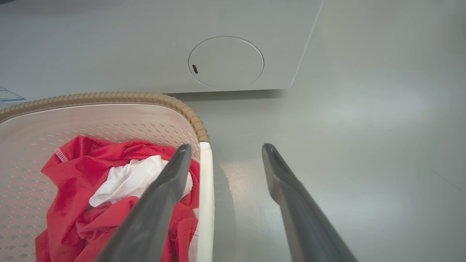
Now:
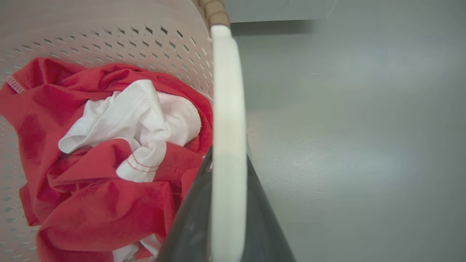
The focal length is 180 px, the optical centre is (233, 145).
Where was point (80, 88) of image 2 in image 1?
[107, 158]
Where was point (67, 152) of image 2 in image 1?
[95, 206]
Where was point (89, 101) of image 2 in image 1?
[112, 167]
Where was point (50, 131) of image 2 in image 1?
[82, 190]
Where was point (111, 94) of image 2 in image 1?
[129, 162]
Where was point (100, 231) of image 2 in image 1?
out of view
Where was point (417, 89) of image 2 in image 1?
[348, 152]
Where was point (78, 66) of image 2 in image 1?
[106, 141]
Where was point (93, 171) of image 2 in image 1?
[115, 220]
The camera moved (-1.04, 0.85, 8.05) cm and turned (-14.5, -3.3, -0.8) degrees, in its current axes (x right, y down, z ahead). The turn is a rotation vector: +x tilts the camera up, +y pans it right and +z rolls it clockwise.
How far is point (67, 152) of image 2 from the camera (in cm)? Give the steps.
Same point in image 1: (95, 206)
Lens distortion: too large to triangulate
Depth ~ 15.0 cm
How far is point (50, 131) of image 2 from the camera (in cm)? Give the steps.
Same point in image 1: (82, 190)
Lens distortion: too large to triangulate
Depth ~ 15.4 cm
